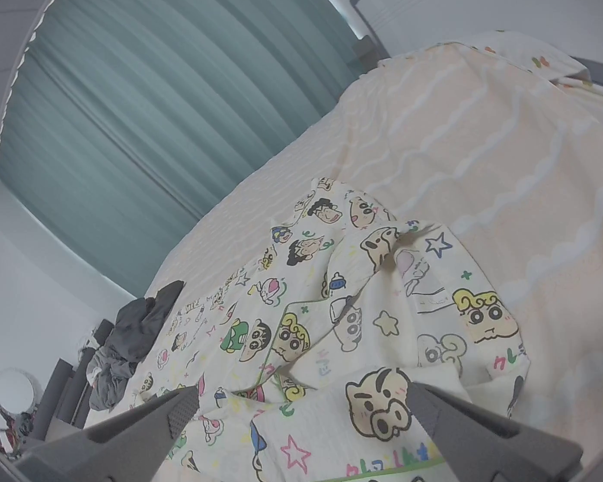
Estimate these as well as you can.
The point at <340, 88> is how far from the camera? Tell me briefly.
Estimated at 55.5 in.
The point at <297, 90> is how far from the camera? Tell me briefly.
Estimated at 53.9 in.
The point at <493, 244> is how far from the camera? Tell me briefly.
Estimated at 6.0 in.
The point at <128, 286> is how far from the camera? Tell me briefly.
Estimated at 85.7 in.
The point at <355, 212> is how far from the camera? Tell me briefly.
Estimated at 10.5 in.
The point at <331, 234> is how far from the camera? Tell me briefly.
Estimated at 11.5 in.
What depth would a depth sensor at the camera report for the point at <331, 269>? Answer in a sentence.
Its depth is about 9.2 in.
